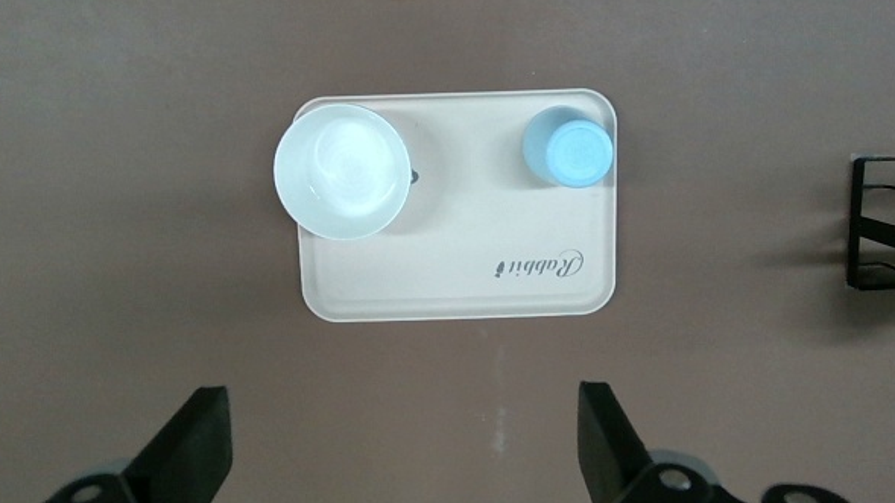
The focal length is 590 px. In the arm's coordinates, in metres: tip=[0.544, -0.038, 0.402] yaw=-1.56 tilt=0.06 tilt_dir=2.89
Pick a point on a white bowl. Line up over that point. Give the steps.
White bowl: pixel (342, 169)
Going straight down, the gripper lands at: (440, 173)
Offset right in the image ≈ -0.091 m
Offset up in the image ≈ 0.008 m
Image right, in the arm's axes = (cos(yaw), sin(yaw)) = (cos(-1.56), sin(-1.56)) = (0.011, -1.000)
Image up, in the arm's axes = (-sin(yaw), cos(yaw)) = (1.000, 0.011)
Move = offset right × image right + offset up × image up = -0.091 × (0.011, -1.000) + 0.008 × (1.000, 0.011) = (0.007, 0.091) m
Target = tip + move = (0.544, -0.038) + (0.007, 0.091) = (0.551, 0.053) m
Distance to move = √(0.007² + 0.091²) = 0.091 m
Lined up before moving (within 0.02 m)? 0.091 ≥ 0.02, so no
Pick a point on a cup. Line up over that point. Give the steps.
Cup: pixel (569, 151)
Going straight down, the gripper lands at: (440, 173)
Offset right in the image ≈ 0.107 m
Offset up in the image ≈ 0.029 m
Image right, in the arm's axes = (cos(yaw), sin(yaw)) = (cos(-1.56), sin(-1.56)) = (0.011, -1.000)
Image up, in the arm's axes = (-sin(yaw), cos(yaw)) = (1.000, 0.011)
Move = offset right × image right + offset up × image up = 0.107 × (0.011, -1.000) + 0.029 × (1.000, 0.011) = (0.030, -0.107) m
Target = tip + move = (0.544, -0.038) + (0.030, -0.107) = (0.574, -0.145) m
Distance to move = √(0.030² + (-0.107)²) = 0.111 m
Lined up before moving (within 0.02 m)? 0.111 ≥ 0.02, so no
